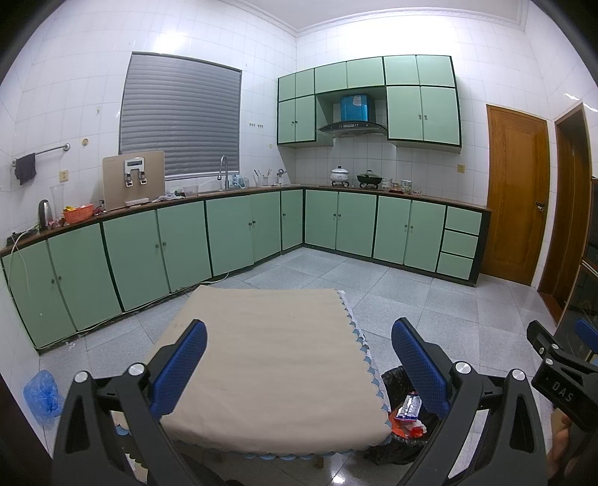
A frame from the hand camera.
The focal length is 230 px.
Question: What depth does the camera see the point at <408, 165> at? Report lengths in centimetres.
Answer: 234.2 centimetres

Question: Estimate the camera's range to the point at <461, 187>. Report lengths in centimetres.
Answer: 202.9 centimetres

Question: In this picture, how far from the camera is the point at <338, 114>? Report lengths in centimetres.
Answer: 264.7 centimetres

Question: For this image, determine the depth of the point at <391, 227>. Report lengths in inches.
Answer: 86.7 inches

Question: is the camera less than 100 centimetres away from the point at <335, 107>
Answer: nope

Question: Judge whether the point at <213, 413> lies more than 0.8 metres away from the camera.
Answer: nope

